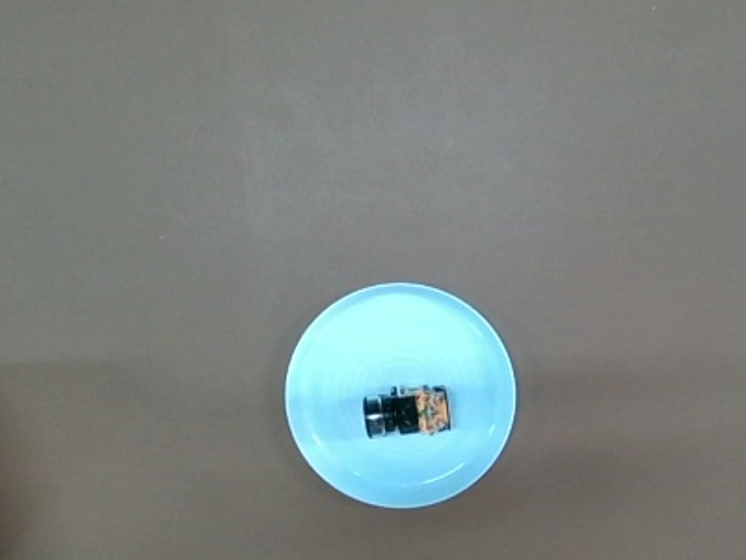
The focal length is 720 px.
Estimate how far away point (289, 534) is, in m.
0.610
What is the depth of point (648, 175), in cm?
58.0
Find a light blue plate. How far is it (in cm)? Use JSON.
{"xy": [382, 339], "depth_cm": 58.5}
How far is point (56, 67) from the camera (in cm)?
54.0
